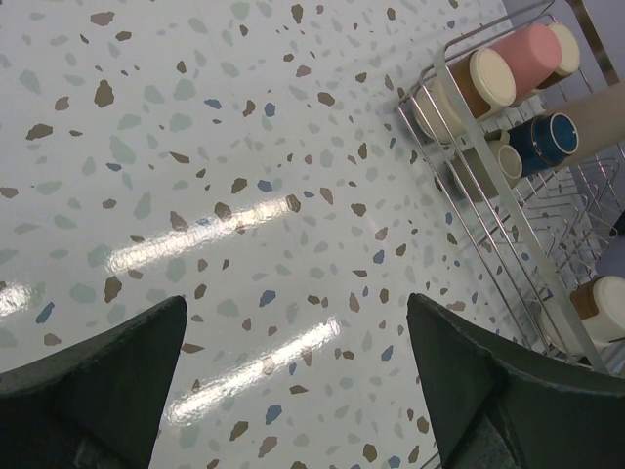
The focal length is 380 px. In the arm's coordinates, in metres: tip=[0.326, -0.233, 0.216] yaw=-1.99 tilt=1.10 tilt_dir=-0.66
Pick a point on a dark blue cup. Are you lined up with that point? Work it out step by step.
Dark blue cup: at (543, 141)
Going straight down, the gripper lands at: (207, 310)
Error right in the picture ≈ 0.343 m
Error up in the picture ≈ 0.188 m
Picture right, in the arm's axes = (cos(yaw), sin(yaw)) = (cos(-1.99), sin(-1.99)) = (-0.407, -0.913)
Picture up, in the arm's axes = (-sin(yaw), cos(yaw)) = (0.913, -0.407)
Move = error right × picture right + error up × picture up = 0.343 × (-0.407, -0.913) + 0.188 × (0.913, -0.407) = (0.032, -0.390) m
Goal = tip + move = (0.326, -0.233) + (0.032, -0.390) = (0.358, -0.623) m
Distance to move = √(0.032² + (-0.390)²) = 0.391 m
Lined up (within 0.02 m)? 0.391 ≥ 0.02, so no
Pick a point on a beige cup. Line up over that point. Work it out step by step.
Beige cup: at (509, 160)
Going straight down, the gripper lands at: (207, 310)
Error right in the picture ≈ 0.308 m
Error up in the picture ≈ 0.166 m
Picture right, in the arm's axes = (cos(yaw), sin(yaw)) = (cos(-1.99), sin(-1.99)) = (-0.407, -0.913)
Picture up, in the arm's axes = (-sin(yaw), cos(yaw)) = (0.913, -0.407)
Move = error right × picture right + error up × picture up = 0.308 × (-0.407, -0.913) + 0.166 × (0.913, -0.407) = (0.026, -0.349) m
Goal = tip + move = (0.326, -0.233) + (0.026, -0.349) = (0.352, -0.582) m
Distance to move = √(0.026² + (-0.349)²) = 0.350 m
Lined up to begin with (within 0.02 m)? 0.350 ≥ 0.02, so no
